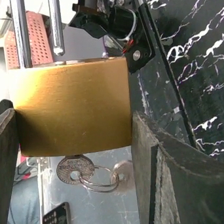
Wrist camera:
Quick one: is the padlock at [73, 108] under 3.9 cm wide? No
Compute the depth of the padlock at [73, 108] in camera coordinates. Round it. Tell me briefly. That's 13 cm.
